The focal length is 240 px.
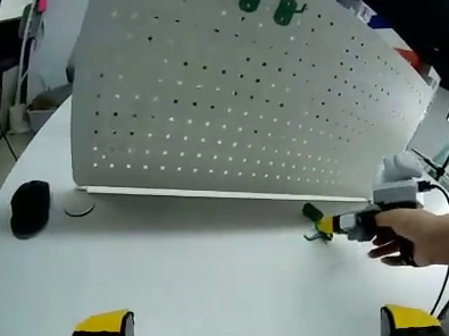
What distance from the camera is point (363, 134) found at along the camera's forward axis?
1.434 ft

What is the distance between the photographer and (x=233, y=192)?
16.61 inches

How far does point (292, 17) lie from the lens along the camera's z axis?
277mm

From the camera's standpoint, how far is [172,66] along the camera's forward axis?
280 millimetres

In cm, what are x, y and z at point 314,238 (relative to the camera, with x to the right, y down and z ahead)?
(15.4, 11.9, 38.2)

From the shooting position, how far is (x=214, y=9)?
25.1 cm

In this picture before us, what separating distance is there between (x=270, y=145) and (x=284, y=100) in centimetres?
8.0

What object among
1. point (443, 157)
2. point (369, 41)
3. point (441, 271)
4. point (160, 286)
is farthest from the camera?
point (443, 157)

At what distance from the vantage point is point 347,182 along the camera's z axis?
50.7cm

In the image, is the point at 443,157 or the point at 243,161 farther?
the point at 443,157

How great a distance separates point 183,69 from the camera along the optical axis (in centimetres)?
28.6

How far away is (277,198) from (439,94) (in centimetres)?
576.2

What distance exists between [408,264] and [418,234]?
0.072m

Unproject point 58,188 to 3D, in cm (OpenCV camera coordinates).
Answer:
(-26.8, 2.3, 31.9)

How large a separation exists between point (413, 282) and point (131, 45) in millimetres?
616

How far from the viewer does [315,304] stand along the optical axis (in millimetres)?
260

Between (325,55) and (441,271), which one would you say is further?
(441,271)
